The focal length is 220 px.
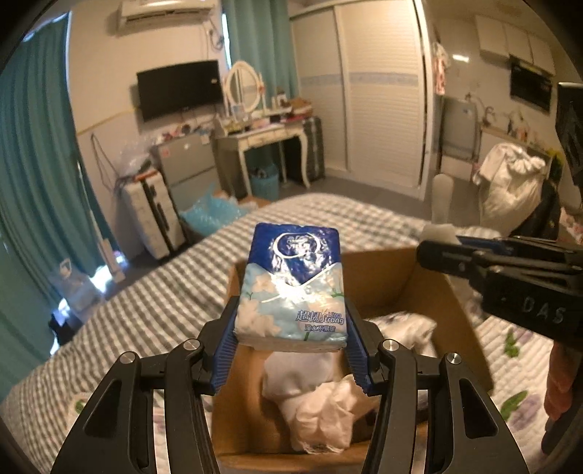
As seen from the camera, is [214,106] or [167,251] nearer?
[167,251]

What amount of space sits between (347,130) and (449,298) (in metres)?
2.290

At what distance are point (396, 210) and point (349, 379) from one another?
1836 millimetres

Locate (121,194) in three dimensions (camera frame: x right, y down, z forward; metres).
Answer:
(-1.192, -0.360, 1.247)

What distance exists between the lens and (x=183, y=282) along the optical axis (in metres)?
0.342

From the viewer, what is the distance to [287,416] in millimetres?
163

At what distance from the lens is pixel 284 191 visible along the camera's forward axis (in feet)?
7.203

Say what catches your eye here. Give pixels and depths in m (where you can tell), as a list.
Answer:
- open cardboard box (397, 277): 0.250 m
- white wardrobe (378, 90): 1.571 m
- dressing table (265, 138): 1.693 m
- floral quilt (516, 357)
- suitcase (152, 215): 1.272 m

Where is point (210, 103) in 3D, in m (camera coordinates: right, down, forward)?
(-0.678, -1.211, 1.560)

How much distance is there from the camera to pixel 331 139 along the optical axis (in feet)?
7.365

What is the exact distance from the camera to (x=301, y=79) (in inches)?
80.57

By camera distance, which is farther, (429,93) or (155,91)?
(429,93)

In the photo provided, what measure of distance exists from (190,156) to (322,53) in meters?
1.736

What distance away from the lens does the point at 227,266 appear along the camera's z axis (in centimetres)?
36.5

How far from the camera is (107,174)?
1.216m

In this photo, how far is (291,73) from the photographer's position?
6.454 ft

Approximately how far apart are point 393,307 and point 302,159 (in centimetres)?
204.8
